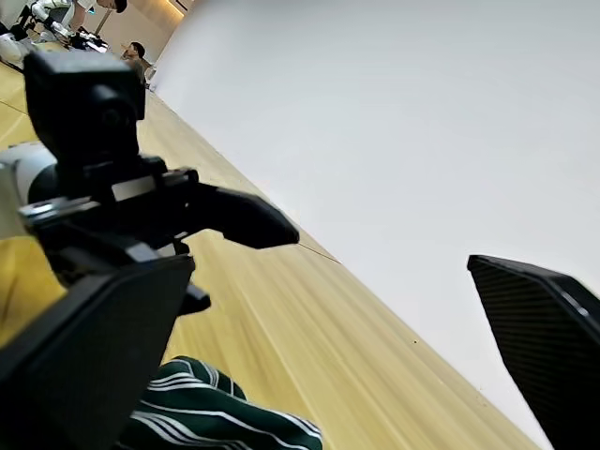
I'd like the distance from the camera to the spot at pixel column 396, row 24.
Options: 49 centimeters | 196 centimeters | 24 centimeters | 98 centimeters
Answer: 98 centimeters
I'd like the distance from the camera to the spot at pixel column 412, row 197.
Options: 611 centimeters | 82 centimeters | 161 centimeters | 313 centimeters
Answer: 82 centimeters
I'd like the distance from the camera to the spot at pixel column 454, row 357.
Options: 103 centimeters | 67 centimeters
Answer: 67 centimeters
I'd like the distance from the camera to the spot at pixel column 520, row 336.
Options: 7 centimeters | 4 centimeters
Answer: 7 centimeters
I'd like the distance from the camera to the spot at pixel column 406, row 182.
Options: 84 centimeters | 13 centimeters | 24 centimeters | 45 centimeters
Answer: 84 centimeters
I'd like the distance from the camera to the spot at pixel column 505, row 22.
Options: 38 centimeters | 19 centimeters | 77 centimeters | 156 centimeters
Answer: 77 centimeters
